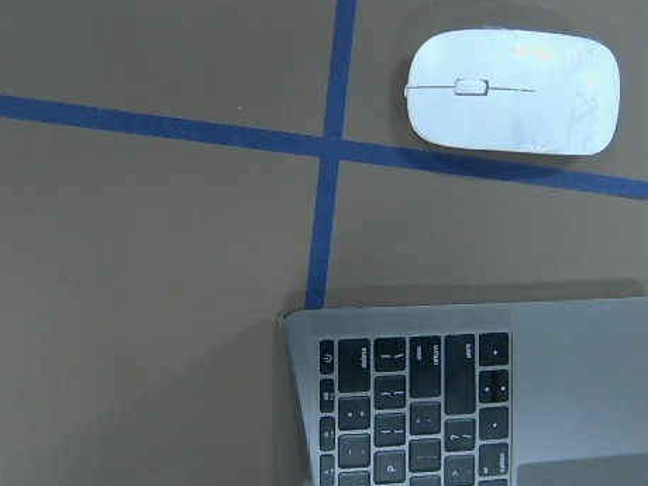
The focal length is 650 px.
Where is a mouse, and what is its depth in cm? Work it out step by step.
Location: (513, 90)
Endpoints: (408, 83), (618, 97)
Apparent size = √((618 − 408)² + (97 − 83)²) = 210 px
Real size ≈ 10.9 cm
Distance from the camera = focal length × real size ÷ apparent size = 650 × 10.9 ÷ 210 = 33.7 cm
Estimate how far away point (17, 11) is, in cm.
29.5
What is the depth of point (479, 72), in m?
0.32
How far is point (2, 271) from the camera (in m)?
0.30
